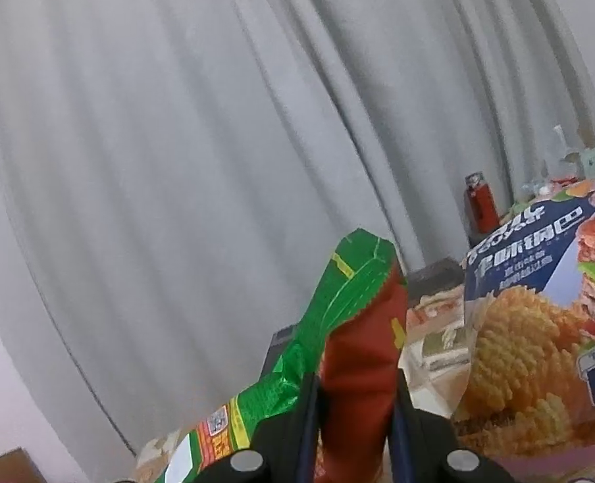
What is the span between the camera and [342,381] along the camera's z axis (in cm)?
10.5

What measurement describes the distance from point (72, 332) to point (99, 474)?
0.55 meters

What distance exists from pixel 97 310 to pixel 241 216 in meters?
0.66

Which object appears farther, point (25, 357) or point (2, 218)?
point (2, 218)

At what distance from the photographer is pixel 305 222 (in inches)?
51.12

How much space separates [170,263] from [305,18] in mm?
904

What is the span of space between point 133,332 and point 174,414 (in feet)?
1.12

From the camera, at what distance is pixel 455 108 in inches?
50.17

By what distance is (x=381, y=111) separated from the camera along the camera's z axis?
1.18 m

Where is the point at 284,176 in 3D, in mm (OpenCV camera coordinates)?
(-43, -210, 1292)

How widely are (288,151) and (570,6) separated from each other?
3.775 ft

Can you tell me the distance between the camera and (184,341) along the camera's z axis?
4.441ft

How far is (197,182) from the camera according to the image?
51.39 inches

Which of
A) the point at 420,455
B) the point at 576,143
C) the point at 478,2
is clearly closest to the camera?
the point at 420,455

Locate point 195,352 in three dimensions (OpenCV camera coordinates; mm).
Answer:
(-362, 378, 1353)

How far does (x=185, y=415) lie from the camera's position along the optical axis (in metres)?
1.37

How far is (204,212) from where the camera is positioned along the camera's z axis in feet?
4.31

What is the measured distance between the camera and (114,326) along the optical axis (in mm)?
1376

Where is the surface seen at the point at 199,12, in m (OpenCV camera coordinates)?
(-0.366, -0.823, 1.258)

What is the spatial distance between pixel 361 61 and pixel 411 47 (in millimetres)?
211

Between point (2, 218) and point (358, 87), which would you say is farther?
point (2, 218)

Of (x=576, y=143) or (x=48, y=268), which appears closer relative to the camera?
(x=576, y=143)

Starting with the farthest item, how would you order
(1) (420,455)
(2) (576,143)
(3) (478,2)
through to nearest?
(3) (478,2) > (2) (576,143) > (1) (420,455)
